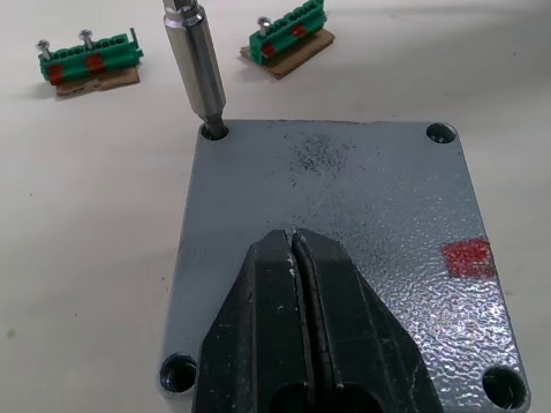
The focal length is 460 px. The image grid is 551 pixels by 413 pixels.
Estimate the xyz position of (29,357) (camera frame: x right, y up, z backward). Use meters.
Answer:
(-0.082, -0.050, -0.147)

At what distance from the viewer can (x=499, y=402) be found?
0.299 ft

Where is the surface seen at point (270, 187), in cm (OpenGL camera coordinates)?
(-0.2, 0.5, -11.9)

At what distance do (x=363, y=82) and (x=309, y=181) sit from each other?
12.8cm

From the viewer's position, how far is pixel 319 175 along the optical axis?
4.75 inches

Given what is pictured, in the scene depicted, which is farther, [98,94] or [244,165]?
[98,94]

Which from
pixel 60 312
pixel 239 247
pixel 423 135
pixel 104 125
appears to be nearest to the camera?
pixel 239 247

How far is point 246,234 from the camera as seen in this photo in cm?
11.0

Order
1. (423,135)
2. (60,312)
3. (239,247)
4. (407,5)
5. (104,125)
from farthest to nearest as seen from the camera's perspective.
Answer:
1. (407,5)
2. (104,125)
3. (60,312)
4. (423,135)
5. (239,247)

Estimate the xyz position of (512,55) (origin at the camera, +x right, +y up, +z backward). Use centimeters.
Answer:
(12.3, 7.8, -24.3)

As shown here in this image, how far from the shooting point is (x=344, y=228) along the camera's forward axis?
4.38 inches

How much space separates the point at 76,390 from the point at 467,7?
0.28 m

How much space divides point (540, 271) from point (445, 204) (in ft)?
0.26

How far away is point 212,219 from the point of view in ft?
0.37

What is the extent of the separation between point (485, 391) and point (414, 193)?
0.05 meters

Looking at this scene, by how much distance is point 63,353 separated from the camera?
147 millimetres

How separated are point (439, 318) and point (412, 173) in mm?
40

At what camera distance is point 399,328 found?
71 millimetres

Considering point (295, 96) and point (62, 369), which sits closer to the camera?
point (62, 369)

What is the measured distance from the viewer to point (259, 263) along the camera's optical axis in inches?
3.29

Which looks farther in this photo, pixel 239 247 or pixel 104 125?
pixel 104 125

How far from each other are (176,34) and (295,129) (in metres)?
0.04

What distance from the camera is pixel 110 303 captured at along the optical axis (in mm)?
158
